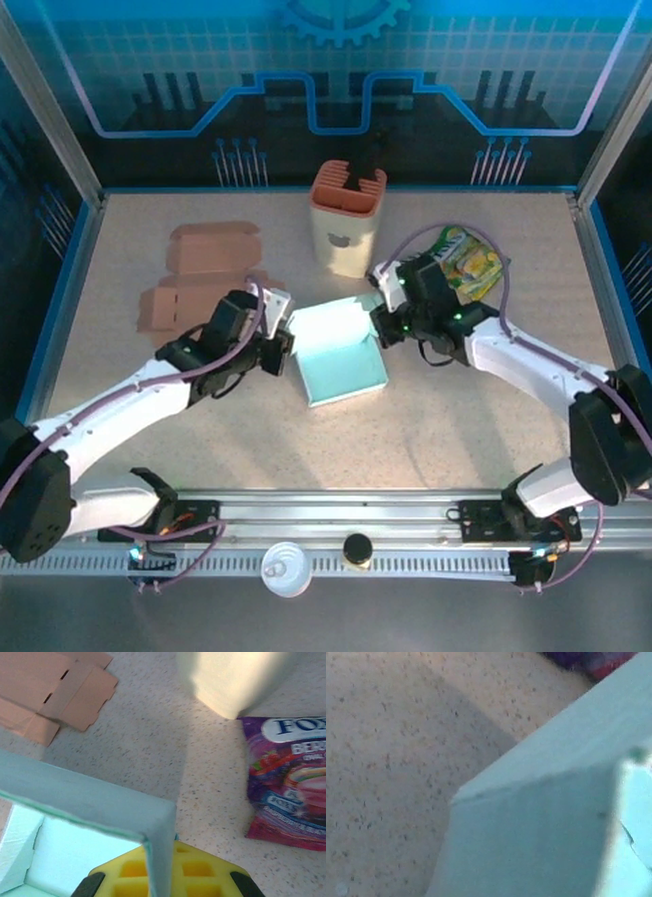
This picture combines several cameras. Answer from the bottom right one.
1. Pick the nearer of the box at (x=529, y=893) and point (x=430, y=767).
the box at (x=529, y=893)
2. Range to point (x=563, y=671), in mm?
approx. 316 mm
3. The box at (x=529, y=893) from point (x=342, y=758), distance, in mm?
approx. 211 mm
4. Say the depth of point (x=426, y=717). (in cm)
approx. 26.6 cm
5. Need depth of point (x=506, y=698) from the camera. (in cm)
approx. 29.0 cm
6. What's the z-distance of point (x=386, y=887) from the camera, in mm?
approx. 211 mm
